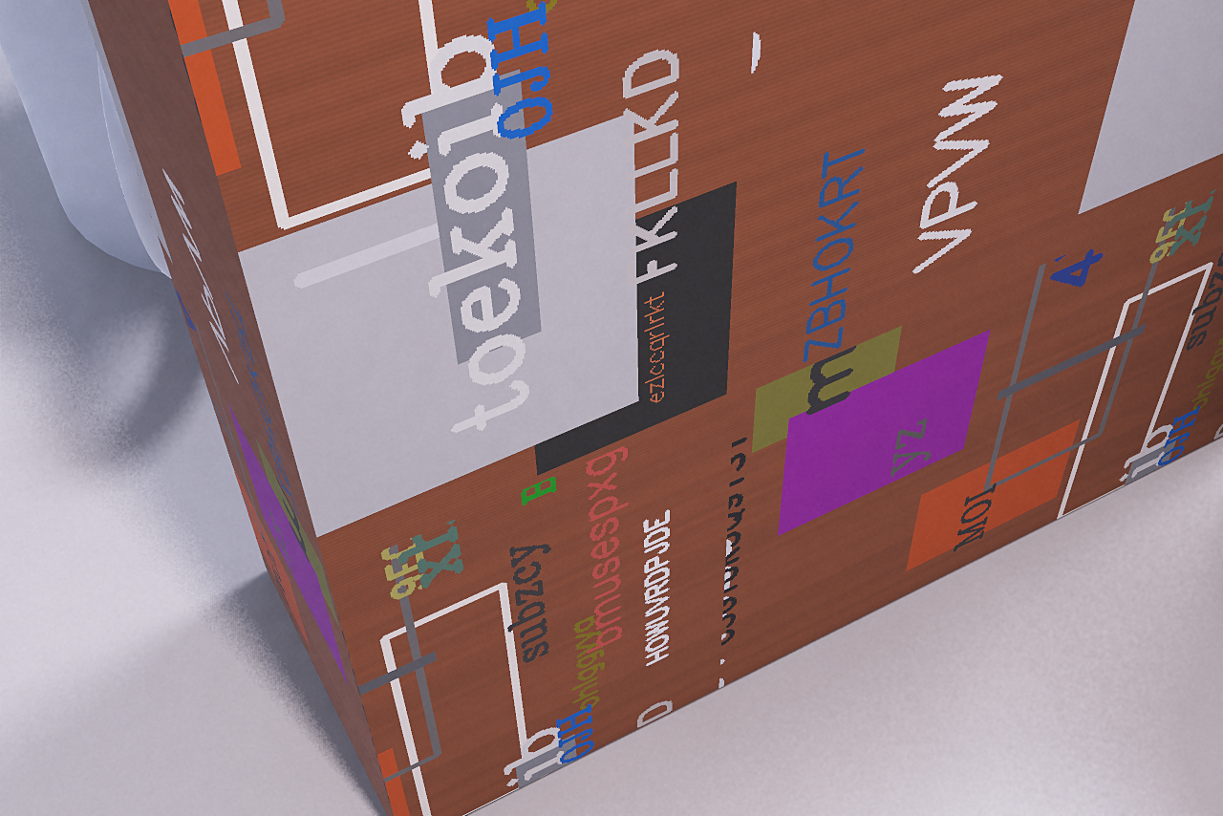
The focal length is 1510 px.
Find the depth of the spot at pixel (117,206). ~27.7 cm
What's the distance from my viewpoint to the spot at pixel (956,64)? ~15.6 cm
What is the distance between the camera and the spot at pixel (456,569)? ~17.1 cm
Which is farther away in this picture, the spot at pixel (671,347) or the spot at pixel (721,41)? the spot at pixel (671,347)
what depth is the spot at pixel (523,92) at ~13.0 cm
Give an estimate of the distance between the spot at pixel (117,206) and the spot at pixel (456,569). ~14.0 cm
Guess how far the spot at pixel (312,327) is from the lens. ~13.6 cm
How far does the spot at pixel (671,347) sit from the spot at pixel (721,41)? ~3.7 cm
